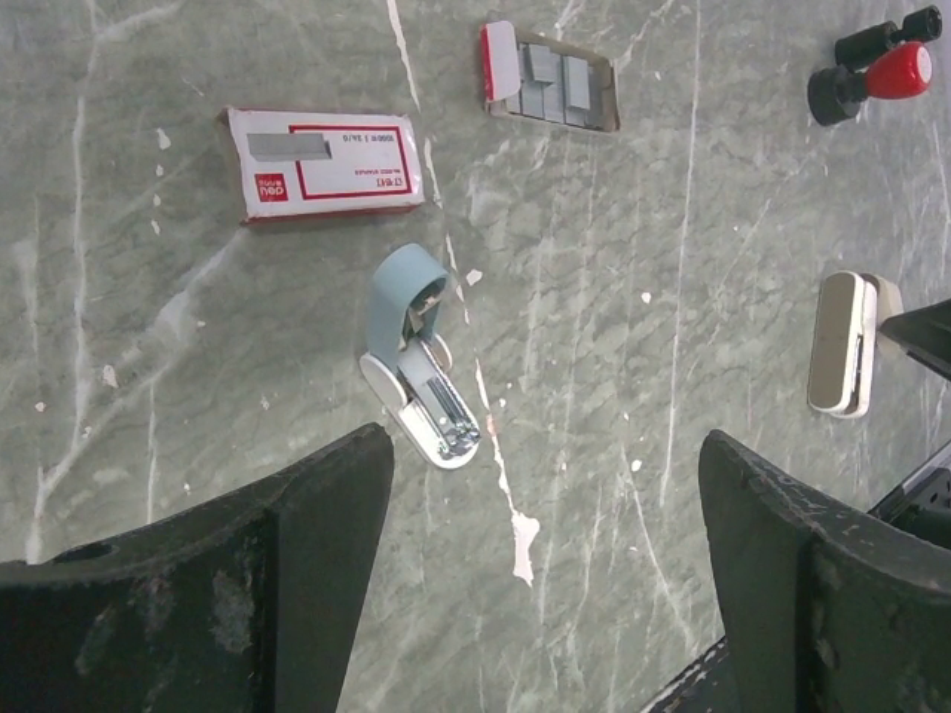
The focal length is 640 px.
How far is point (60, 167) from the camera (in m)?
0.201
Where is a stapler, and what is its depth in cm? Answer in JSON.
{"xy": [406, 363], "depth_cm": 25.1}
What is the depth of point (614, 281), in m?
0.351
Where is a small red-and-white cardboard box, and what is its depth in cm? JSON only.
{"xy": [327, 164], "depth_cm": 23.8}
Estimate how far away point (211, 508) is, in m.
0.093
